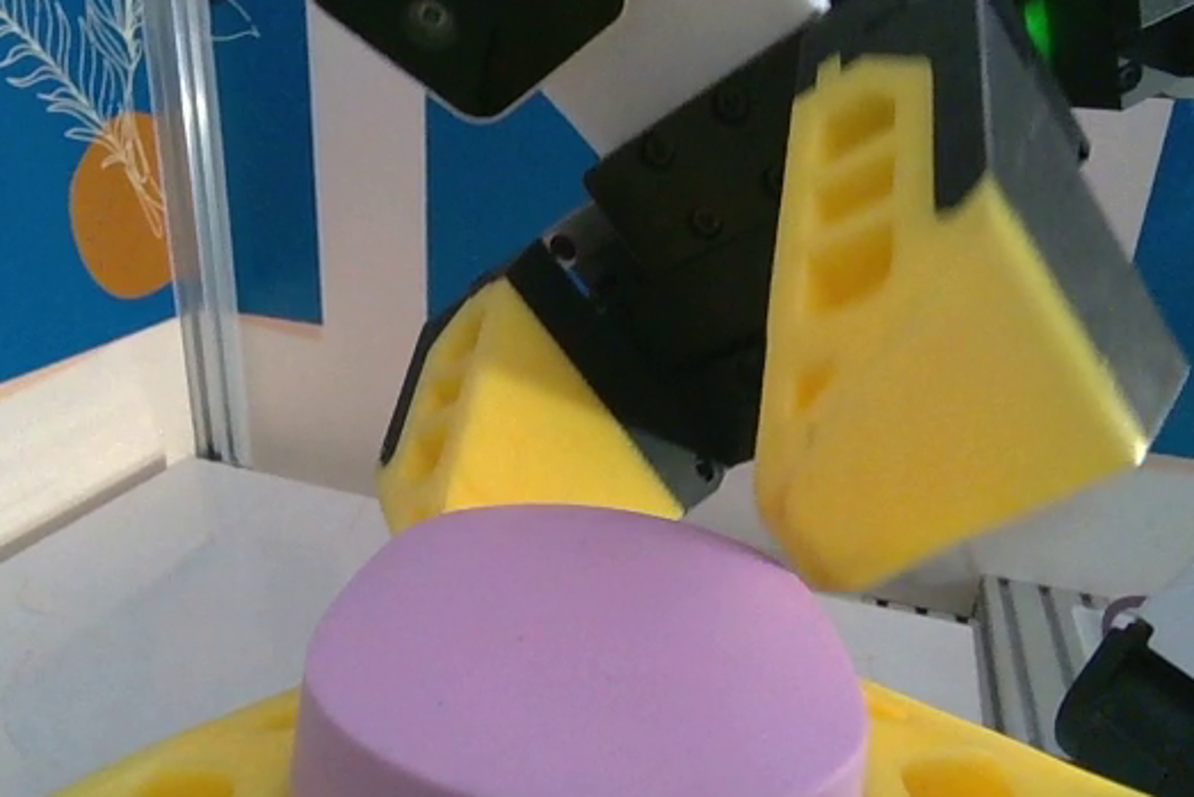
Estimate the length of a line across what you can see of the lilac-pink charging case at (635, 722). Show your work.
True size ≈ 3.6 cm
Edges: (300, 722), (866, 722)
Size in pixels = 866 − 300 = 566 px
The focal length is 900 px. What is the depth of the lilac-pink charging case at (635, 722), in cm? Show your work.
Depth = focal length × true size / size in pixels = 900 × 3.6 / 566 = 5.7 cm
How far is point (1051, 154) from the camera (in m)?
0.098
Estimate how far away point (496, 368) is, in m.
0.150
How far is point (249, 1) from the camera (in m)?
0.768
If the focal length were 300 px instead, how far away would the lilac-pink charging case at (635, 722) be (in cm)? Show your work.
Depth = focal length × true size / size in pixels = 300 × 3.6 / 566 = 1.9 cm
